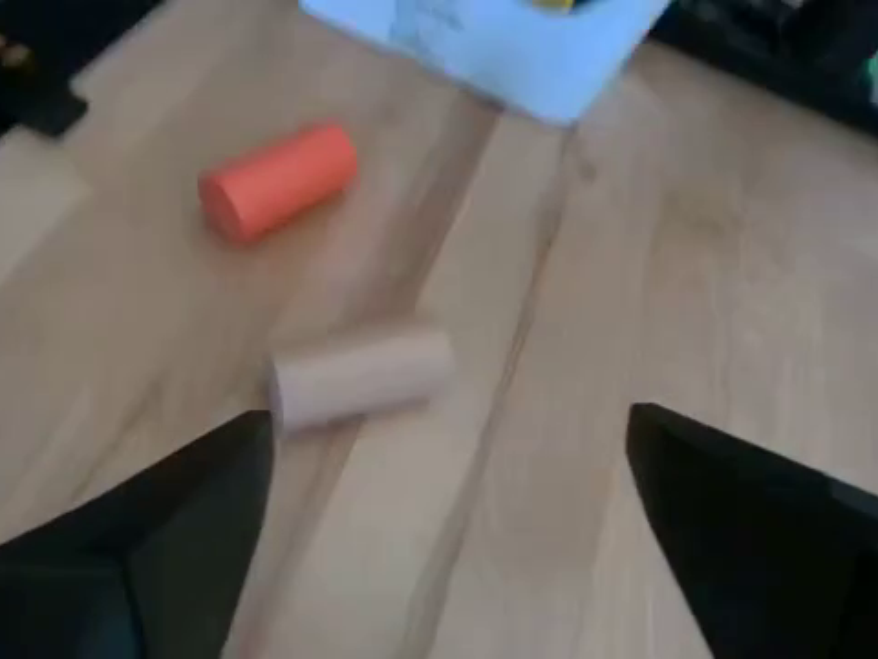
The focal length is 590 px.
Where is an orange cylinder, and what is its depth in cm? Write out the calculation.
Location: (286, 176)
Edges: (206, 217), (354, 149)
Apparent size = sqrt((354 - 206)**2 + (217 - 149)**2) = 163 px
Physical size ~ 6.6 cm
Distance from the camera = focal length * physical size / apparent size = 590 * 6.6 / 163 = 23.9 cm
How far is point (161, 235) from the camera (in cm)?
23.3
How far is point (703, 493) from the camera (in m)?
0.08
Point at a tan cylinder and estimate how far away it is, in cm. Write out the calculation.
Location: (379, 367)
Edges: (350, 333), (368, 410)
Apparent size = sqrt((368 - 350)**2 + (410 - 333)**2) = 79 px
Physical size ~ 2.6 cm
Distance from the camera = focal length * physical size / apparent size = 590 * 2.6 / 79 = 19.4 cm
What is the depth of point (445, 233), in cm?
26.6
